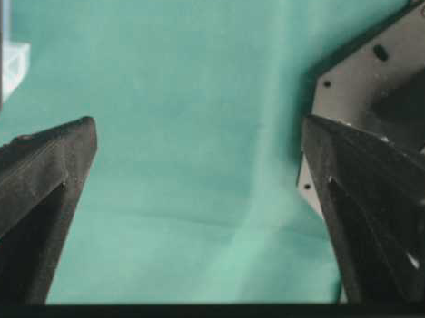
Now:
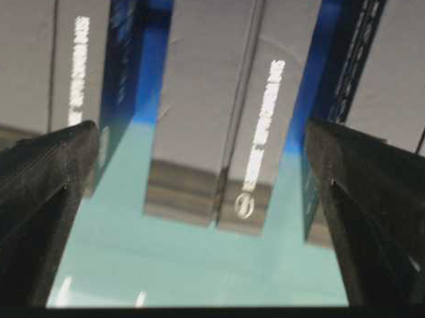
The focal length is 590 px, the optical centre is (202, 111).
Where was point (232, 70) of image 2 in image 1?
out of view
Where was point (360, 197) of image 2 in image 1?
on the gripper
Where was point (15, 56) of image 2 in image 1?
out of view
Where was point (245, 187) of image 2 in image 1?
out of view
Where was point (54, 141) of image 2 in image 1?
on the gripper
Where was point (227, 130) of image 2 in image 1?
out of view
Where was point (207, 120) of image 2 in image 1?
out of view
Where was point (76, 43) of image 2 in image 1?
out of view
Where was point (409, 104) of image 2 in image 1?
out of view
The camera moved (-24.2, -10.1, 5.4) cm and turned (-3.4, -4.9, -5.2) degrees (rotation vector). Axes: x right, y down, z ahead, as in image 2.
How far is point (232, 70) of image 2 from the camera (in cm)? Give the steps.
In image 1: out of view, so can't triangulate
Estimated depth ≈ 22.9 cm
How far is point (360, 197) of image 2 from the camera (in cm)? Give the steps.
In image 1: it moves with the camera, so can't triangulate
Estimated depth ≈ 11.0 cm
